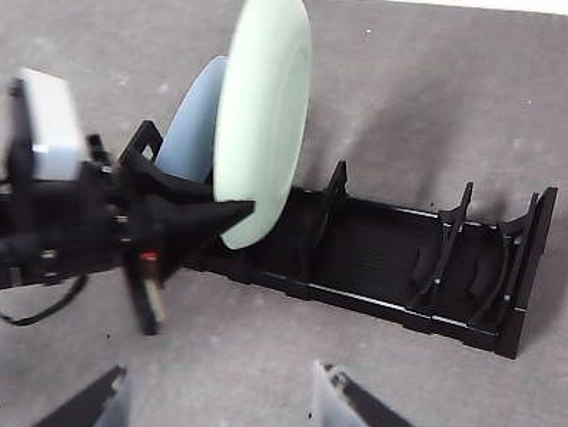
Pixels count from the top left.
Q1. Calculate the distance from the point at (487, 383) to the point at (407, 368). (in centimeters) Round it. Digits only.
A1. 6

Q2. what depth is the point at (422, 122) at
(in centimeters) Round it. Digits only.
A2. 71

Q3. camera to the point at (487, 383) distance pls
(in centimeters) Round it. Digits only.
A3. 53

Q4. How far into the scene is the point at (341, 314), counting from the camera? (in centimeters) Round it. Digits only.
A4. 59

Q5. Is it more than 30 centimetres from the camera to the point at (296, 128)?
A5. Yes

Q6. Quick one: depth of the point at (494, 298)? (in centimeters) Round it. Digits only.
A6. 53

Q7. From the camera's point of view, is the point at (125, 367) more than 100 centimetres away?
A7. No

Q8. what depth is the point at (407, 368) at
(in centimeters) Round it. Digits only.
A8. 54

